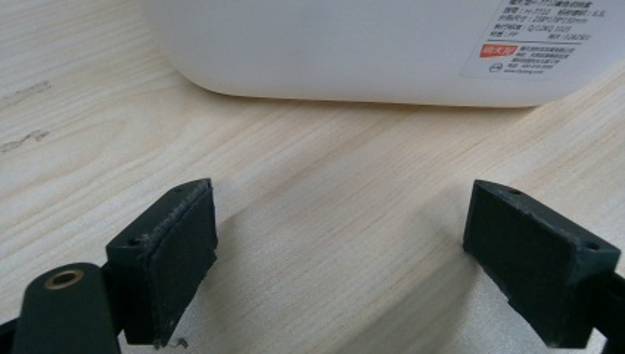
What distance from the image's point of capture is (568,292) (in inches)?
2.74

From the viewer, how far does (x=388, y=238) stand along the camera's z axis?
127 millimetres

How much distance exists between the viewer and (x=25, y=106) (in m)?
0.152

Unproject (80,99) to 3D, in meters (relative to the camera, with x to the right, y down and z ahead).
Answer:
(-0.113, -0.038, 0.154)

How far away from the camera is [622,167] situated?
144mm

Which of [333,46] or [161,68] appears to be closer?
[333,46]

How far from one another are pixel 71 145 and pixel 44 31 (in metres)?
0.083

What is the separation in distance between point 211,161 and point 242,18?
0.199ft

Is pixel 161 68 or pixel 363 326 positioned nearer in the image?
pixel 363 326

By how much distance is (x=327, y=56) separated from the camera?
0.122 metres

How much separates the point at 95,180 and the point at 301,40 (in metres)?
0.104

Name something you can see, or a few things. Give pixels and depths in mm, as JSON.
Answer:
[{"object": "label", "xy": [535, 36], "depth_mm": 113}]

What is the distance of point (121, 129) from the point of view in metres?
0.147

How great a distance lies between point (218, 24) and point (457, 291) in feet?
0.428

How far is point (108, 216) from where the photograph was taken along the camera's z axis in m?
0.129

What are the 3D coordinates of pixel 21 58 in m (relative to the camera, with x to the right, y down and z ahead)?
(-0.152, -0.062, 0.166)

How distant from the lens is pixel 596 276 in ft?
0.223
